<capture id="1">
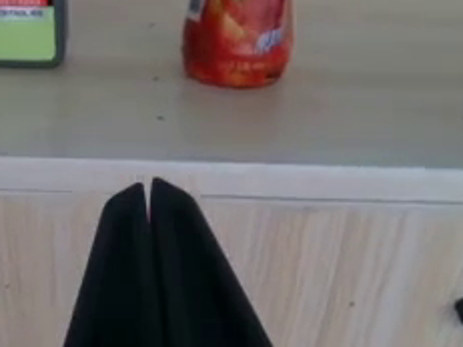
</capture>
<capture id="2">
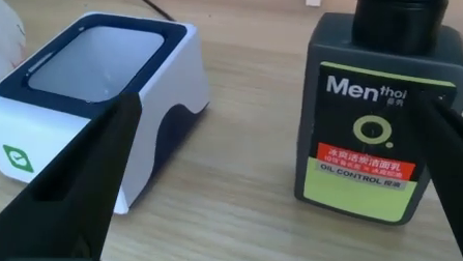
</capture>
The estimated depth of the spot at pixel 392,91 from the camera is 13.7 cm.
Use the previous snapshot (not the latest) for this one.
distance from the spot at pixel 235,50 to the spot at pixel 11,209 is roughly 16.0 cm
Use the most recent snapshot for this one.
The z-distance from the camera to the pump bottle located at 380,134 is 15.3 cm.
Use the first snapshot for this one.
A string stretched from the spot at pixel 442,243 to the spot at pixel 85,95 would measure 21.1 cm.
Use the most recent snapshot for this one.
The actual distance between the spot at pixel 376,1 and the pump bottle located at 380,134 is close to 6.1 cm.
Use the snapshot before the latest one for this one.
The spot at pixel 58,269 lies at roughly 34.6 cm from the camera.
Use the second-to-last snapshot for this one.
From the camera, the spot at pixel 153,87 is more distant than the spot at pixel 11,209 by 8.0 cm.
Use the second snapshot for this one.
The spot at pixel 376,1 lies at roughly 12.3 cm from the camera.
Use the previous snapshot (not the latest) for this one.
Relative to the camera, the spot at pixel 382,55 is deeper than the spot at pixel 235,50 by 8.4 cm.
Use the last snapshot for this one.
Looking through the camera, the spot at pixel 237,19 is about 39.9 cm away.
